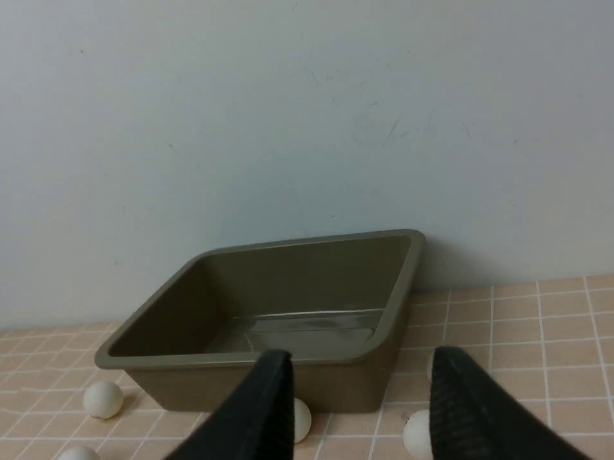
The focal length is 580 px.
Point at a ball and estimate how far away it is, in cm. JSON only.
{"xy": [102, 395], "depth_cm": 61.7}
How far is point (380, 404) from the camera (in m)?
0.54
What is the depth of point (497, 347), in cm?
57.3
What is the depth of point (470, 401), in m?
0.09
